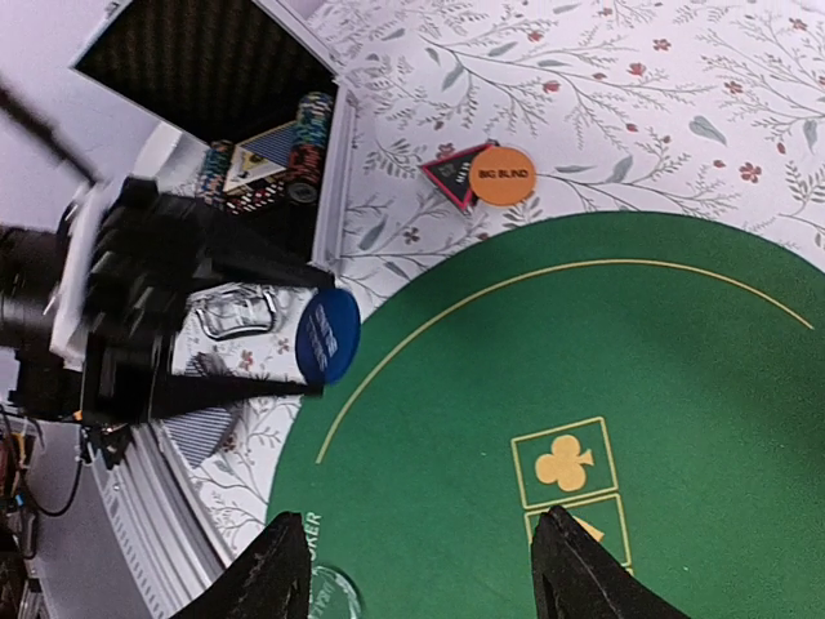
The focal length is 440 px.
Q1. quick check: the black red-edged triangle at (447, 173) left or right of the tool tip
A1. Aligning the TCP with the black red-edged triangle at (447, 173) requires a shift to the right.

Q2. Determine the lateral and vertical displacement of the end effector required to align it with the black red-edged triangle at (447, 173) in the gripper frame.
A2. Aligning the claw with the black red-edged triangle at (447, 173) in the tool frame takes 2.5 cm to the right and 4.2 cm up.

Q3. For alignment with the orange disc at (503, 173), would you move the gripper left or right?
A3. To grasp the orange disc at (503, 173), the jaws have to slide right.

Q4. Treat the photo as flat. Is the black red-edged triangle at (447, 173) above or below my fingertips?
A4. In the photo, the black red-edged triangle at (447, 173) is above the fingertips.

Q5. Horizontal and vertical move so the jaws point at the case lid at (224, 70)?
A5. Aiming the tool tip at the case lid at (224, 70) without moving forward requires 19.2 cm to the left and 14.6 cm up.

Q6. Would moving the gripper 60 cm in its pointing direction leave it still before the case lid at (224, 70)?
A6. no

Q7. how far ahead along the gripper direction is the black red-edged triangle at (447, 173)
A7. The black red-edged triangle at (447, 173) lies ahead of the gripper tips, along the gripper axis, by 27.2 cm.

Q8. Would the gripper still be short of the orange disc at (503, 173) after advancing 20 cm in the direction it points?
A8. yes

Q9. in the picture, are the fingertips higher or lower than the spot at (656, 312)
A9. The fingertips are lower in the picture.

